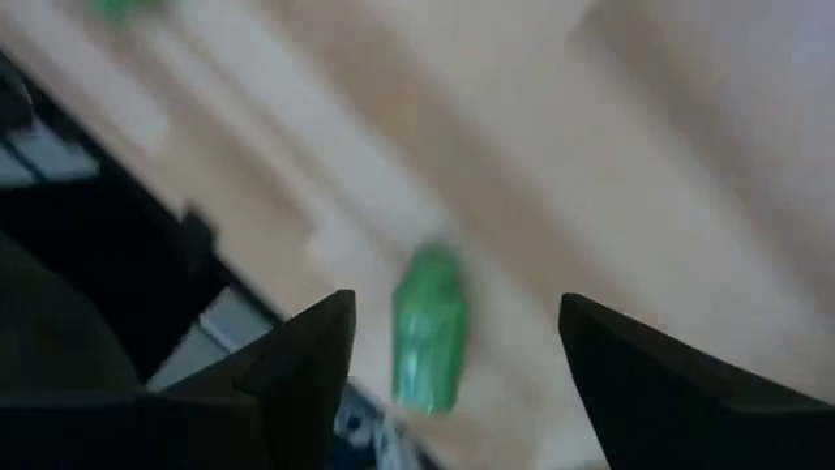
Q: Please find the distance between the green bottle seen at [431, 327] and the gripper's fingertips. Use millimeters.
A: 98 mm.
